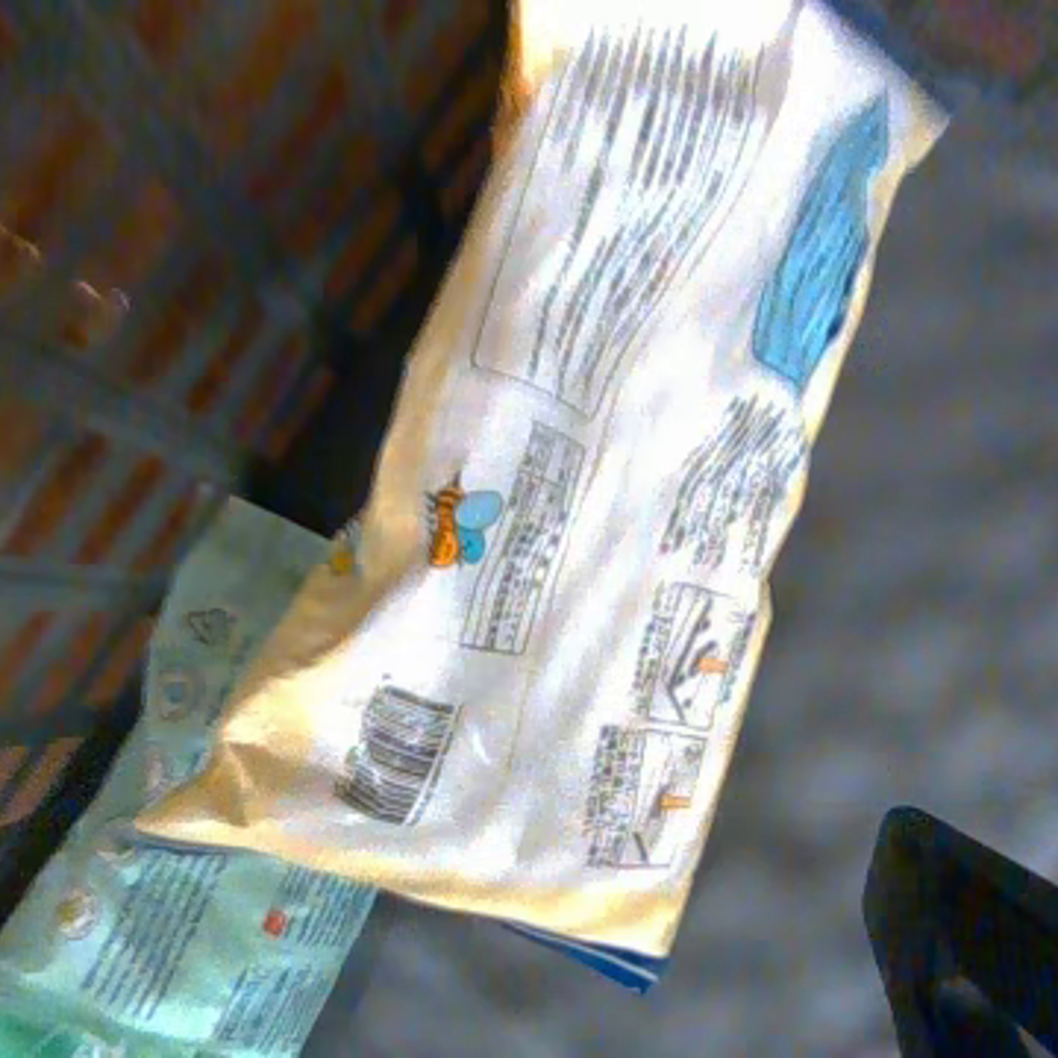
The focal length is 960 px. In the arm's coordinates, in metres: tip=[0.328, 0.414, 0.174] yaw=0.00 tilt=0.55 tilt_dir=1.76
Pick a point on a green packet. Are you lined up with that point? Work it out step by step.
Green packet: pixel (171, 950)
Spot straight below the gripper: (479, 712)
Offset right in the picture ≈ -0.068 m
Offset up in the picture ≈ -0.052 m
Picture right, in the arm's axes = (cos(yaw), sin(yaw)) = (cos(0.00), sin(0.00)) = (1.000, 0.000)
Picture up, in the arm's axes = (-sin(yaw), cos(yaw)) = (0.000, 1.000)
Move = offset right * picture right + offset up * picture up = -0.068 * (1.000, 0.000) + (-0.052) * (0.000, 1.000) = (-0.068, -0.052) m
Goal = tip + move = (0.328, 0.414) + (-0.068, -0.052) = (0.260, 0.362) m
Distance to move = sqrt((-0.068)^2 + (-0.052)^2) = 0.086 m
Lined up (within 0.02 m)? 0.086 >= 0.02, so no
